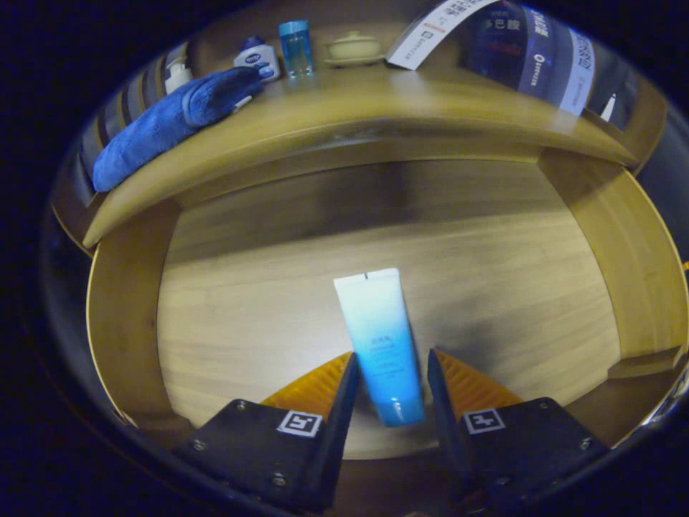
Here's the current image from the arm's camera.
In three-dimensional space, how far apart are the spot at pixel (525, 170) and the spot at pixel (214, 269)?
38.9 cm
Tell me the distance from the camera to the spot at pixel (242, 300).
20.3 cm
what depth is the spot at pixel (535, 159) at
20.5 cm
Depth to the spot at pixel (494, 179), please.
21.1 cm
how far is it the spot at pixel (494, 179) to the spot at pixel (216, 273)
32.4 cm
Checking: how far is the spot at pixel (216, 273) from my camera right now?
22.4 cm
